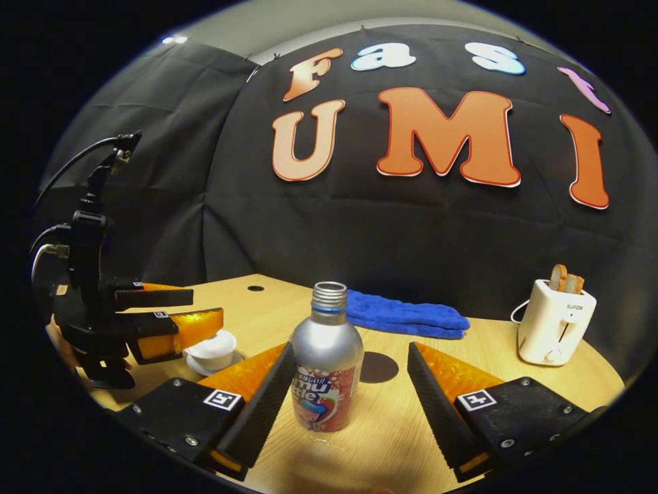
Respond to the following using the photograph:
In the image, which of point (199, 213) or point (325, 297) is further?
point (199, 213)

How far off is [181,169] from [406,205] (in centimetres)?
92.2

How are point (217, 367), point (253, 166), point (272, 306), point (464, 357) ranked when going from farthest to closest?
1. point (253, 166)
2. point (272, 306)
3. point (464, 357)
4. point (217, 367)

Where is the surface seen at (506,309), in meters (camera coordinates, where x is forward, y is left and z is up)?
(0.413, -0.452, -0.183)

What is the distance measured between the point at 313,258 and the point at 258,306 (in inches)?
9.09

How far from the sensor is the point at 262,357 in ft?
0.404

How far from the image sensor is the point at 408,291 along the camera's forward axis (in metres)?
0.534

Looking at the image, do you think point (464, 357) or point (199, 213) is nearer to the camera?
point (464, 357)

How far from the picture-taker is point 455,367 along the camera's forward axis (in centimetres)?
9.3

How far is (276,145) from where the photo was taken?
65.8 cm

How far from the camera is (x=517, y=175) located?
1.071ft

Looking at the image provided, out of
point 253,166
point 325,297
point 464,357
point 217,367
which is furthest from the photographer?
point 253,166

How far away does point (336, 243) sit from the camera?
23.85 inches

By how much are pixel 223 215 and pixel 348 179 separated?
1.772 feet

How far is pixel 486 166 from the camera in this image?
362 millimetres

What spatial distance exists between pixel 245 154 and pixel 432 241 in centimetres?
73.5

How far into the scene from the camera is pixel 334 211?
0.588 meters

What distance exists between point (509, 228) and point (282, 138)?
28.27 inches

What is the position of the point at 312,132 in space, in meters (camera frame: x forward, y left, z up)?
(0.585, 0.059, 0.393)

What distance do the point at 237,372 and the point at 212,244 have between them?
2.804 feet

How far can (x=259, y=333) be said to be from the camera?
0.384m

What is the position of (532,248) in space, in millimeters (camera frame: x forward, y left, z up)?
(342, -455, 2)

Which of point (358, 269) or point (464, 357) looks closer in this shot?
point (464, 357)
